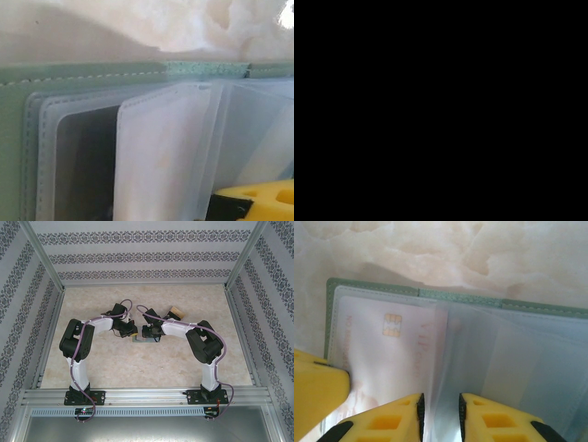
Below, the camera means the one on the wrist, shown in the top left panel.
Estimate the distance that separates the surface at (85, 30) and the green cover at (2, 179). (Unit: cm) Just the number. 4.0
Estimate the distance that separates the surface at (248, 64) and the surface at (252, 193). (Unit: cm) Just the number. 4.9
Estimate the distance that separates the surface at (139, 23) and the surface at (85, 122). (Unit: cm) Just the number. 3.2
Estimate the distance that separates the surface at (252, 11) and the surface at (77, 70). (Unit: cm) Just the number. 7.8
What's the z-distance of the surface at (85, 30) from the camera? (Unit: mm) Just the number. 89
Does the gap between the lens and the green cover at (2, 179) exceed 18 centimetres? No.
